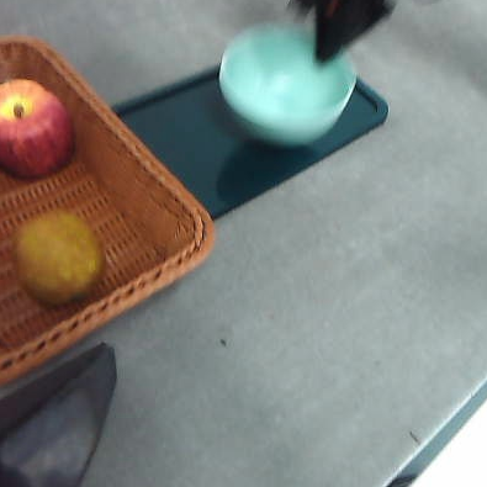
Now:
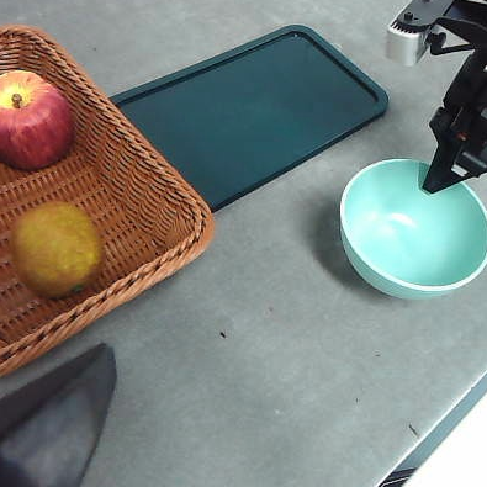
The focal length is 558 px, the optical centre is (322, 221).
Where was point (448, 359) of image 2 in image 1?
[448, 366]
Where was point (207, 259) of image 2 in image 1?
[208, 267]
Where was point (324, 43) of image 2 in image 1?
hidden
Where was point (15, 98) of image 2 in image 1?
[17, 108]
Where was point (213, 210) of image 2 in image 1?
[214, 218]
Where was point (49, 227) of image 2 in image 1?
[51, 236]
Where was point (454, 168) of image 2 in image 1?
moved
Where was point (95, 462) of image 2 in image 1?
[95, 471]
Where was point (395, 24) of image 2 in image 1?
moved
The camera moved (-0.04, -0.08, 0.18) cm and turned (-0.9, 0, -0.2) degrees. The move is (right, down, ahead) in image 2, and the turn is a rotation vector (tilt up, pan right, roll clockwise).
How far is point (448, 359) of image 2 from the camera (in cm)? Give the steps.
Match in image 1: (448, 366)
Lens distortion: small
With the camera's turn undone = (448, 366) rotated by (0.9, 0, 0.2) degrees = (447, 357)
Parallax in y = 357 - 359 = -2 px, too small to triangulate
Depth ≈ 44.9 cm
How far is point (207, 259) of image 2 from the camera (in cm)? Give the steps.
Match in image 1: (208, 267)
Lens distortion: small
With the camera's turn undone = (208, 267) rotated by (0.9, 0, 0.2) degrees = (208, 258)
Parallax in x = 208 - 207 = 1 px, too small to triangulate
Depth ≈ 46.5 cm
